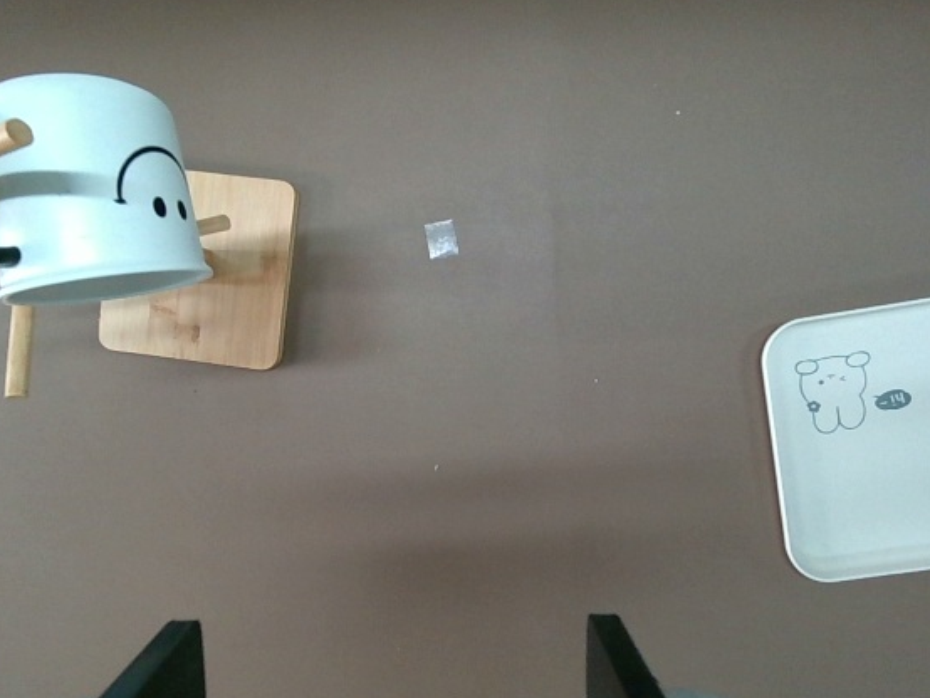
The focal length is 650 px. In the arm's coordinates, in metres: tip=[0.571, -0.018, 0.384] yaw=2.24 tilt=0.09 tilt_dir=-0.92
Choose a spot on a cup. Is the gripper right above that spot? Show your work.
Cup: pixel (89, 220)
Going straight down, the gripper lands at: (468, 419)
Gap right in the image ≈ -0.145 m
Gap up in the image ≈ 0.126 m
Image right, in the arm's axes = (cos(yaw), sin(yaw)) = (cos(2.24), sin(2.24)) = (-0.620, 0.784)
Image up, in the arm's axes = (-sin(yaw), cos(yaw)) = (-0.784, -0.620)
Move = gap right × image right + gap up × image up = -0.145 × (-0.620, 0.784) + 0.126 × (-0.784, -0.620) = (-0.009, -0.192) m
New position = tip + move = (0.571, -0.018) + (-0.009, -0.192) = (0.562, -0.210) m
Length of the move = √((-0.009)² + (-0.192)²) = 0.192 m
Lined up (within 0.02 m)? 0.192 ≥ 0.02, so no
